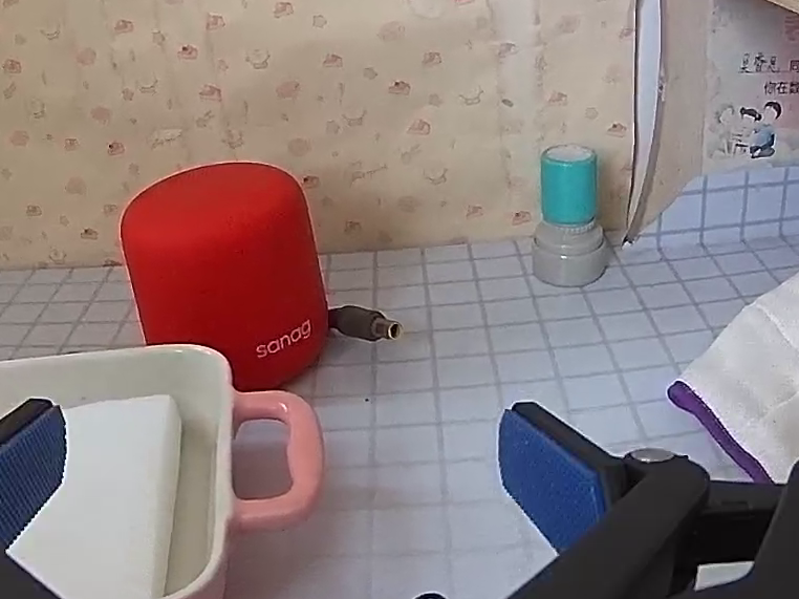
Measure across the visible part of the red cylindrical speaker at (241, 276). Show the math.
Actual size ≈ 7.4 cm
Edges: (135, 298), (318, 261)
Apparent size = √((318 - 135)² + (298 - 261)²) = 187 px
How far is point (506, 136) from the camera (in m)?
0.382
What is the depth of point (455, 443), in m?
0.270
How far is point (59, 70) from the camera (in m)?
0.390
